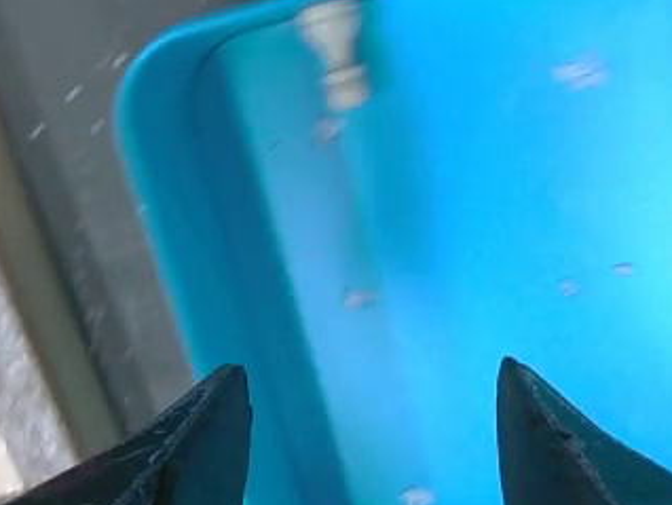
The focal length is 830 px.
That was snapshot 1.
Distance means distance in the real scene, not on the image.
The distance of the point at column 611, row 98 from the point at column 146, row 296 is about 6 in.
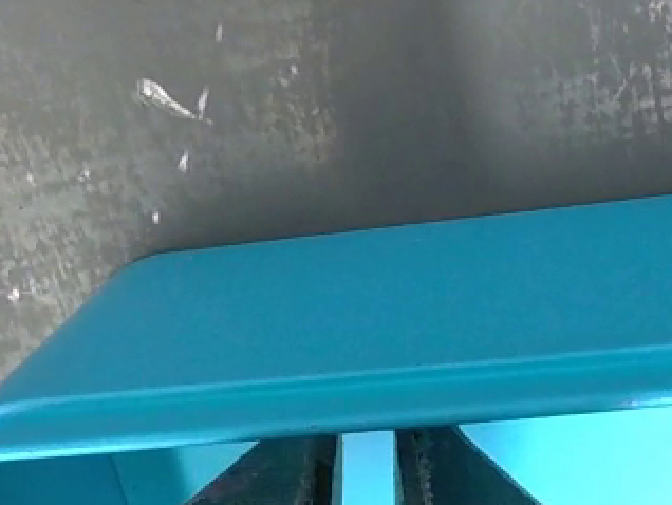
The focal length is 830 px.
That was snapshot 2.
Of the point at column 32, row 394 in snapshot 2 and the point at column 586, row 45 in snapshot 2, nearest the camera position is the point at column 32, row 394 in snapshot 2.
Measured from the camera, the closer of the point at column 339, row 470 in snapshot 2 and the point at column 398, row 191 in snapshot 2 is the point at column 339, row 470 in snapshot 2.
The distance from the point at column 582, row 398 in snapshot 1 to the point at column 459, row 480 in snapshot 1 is 2 in.
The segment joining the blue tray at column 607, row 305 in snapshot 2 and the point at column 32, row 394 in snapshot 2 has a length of 3 in.
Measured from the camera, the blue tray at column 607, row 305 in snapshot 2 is 4 in away.
